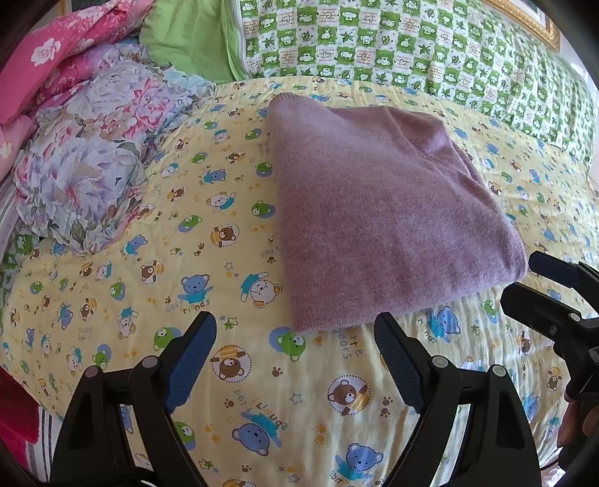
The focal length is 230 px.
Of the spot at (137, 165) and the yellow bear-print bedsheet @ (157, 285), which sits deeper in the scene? The spot at (137, 165)
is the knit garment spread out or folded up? folded up
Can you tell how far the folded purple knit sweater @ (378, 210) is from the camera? Approx. 16.1 cm
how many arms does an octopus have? eight
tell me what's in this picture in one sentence a folded purple knit garment lies on a bed with a yellow cartoon-print sheet, with colorful pillows and bedding behind it and black gripper fingers in the foreground.
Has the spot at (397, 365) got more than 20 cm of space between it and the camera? No
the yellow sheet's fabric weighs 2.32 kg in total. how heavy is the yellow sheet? the yellow sheet weighs 2.32 kg.
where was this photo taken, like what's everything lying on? on a bed
